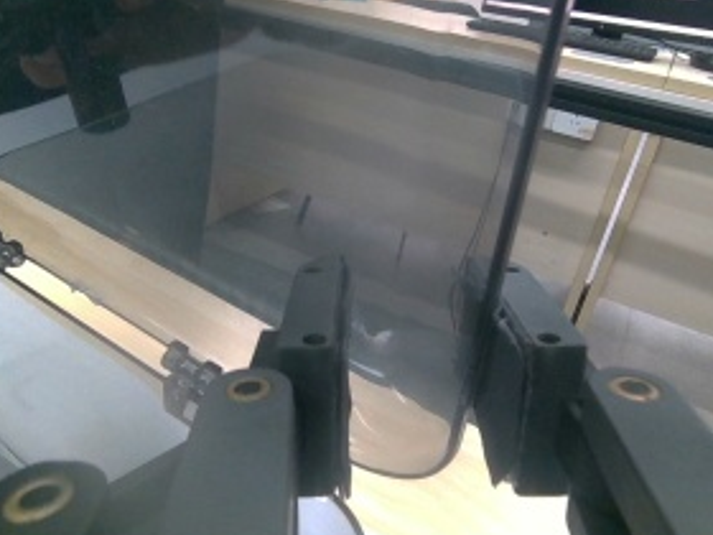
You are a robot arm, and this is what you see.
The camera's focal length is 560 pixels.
* **camera range to the lid at (329, 154):** 9.5cm
* **more distant of the spot at pixel (388, 187) / the spot at pixel (16, 498):** The spot at pixel (388, 187)
* **camera depth of the spot at pixel (8, 126):** 16.9cm
* **the spot at pixel (202, 309) distance from lens:** 13.9cm
* **line length the spot at pixel (202, 309) to the lid at (329, 154):** 6.3cm
* **nearer the camera, the spot at pixel (385, 230) or the spot at pixel (701, 36):** The spot at pixel (385, 230)
* **spatial distance the spot at pixel (309, 294) to the spot at pixel (385, 230):** 1.8cm
* **the spot at pixel (309, 294) z distance from camera:** 8.6cm
